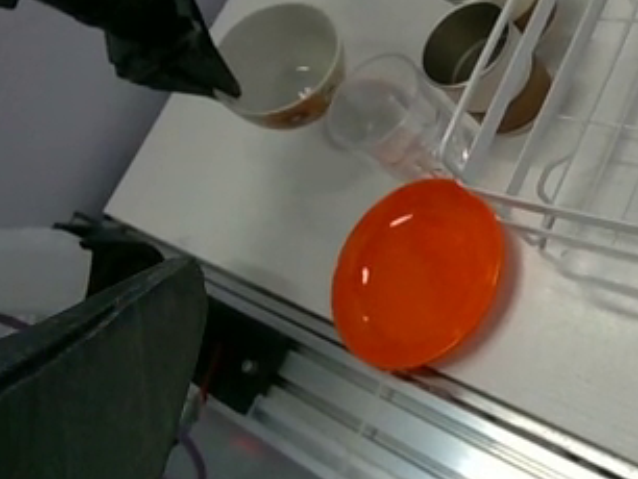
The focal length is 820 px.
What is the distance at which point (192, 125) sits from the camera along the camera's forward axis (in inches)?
36.05

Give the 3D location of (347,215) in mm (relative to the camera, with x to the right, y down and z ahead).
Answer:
(25, -21, 710)

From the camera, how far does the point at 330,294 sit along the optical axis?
68.7 cm

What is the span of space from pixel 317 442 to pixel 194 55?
1.022ft

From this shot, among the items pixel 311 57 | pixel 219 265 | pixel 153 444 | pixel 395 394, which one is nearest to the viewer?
pixel 153 444

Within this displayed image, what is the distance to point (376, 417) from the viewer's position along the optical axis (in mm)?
608

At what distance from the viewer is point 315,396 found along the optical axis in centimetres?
65.3

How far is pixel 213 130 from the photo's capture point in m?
0.886

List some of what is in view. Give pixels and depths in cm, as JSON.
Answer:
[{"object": "plate", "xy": [422, 269], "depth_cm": 62.7}]

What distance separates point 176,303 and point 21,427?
1.83 inches

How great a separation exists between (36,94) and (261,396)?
1.432 feet

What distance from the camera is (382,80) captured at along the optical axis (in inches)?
24.99

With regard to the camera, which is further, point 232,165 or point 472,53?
point 232,165

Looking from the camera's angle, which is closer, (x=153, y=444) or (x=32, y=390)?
(x=32, y=390)

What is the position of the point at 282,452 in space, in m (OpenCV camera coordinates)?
(-0.026, 0.162, 0.653)

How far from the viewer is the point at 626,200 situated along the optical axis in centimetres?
54.3

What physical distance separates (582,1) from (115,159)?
0.577 metres

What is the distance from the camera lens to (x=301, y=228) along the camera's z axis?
74.1cm
